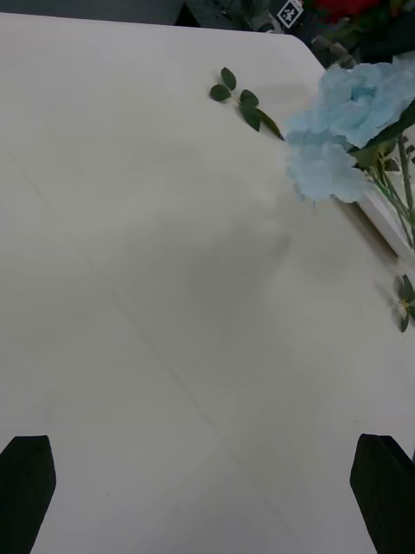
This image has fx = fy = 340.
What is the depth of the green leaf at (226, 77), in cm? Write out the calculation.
Actual size ≈ 3.3 cm
Edges: (221, 71), (235, 86)
Size in the image = sqrt((235 - 221)^2 + (86 - 71)^2) = 21 px
Depth = focal length * actual size / size in the image = 340 * 3.3 / 21 = 53.4 cm
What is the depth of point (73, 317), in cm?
28.3
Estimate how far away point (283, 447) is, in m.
0.335
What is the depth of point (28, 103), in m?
0.350
